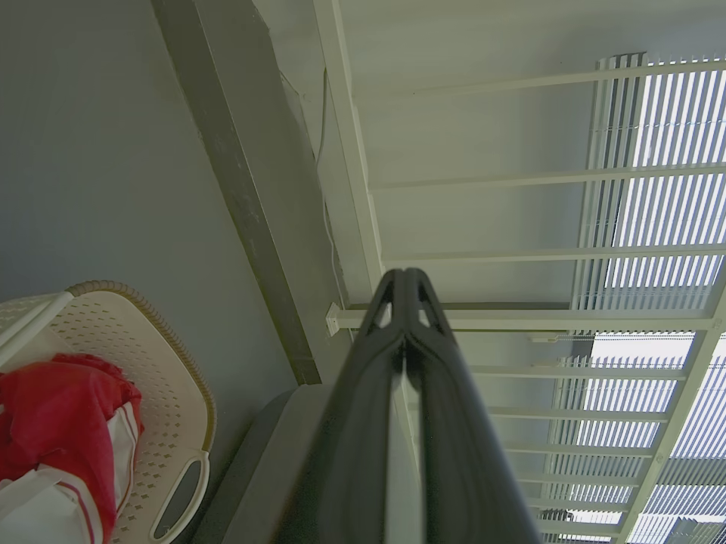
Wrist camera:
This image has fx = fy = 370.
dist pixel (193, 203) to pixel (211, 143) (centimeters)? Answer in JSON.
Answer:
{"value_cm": 11.9}
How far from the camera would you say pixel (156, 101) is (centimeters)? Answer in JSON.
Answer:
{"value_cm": 59.9}
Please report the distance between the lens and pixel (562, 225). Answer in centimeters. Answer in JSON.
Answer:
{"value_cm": 93.5}
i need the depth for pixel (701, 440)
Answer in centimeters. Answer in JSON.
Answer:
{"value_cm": 115.3}
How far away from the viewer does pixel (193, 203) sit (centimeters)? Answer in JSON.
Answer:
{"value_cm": 67.8}
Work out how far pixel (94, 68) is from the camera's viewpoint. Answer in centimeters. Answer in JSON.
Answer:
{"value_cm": 49.7}
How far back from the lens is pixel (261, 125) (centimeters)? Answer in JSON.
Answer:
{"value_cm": 75.4}
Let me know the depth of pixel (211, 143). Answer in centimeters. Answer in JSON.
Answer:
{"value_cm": 69.3}
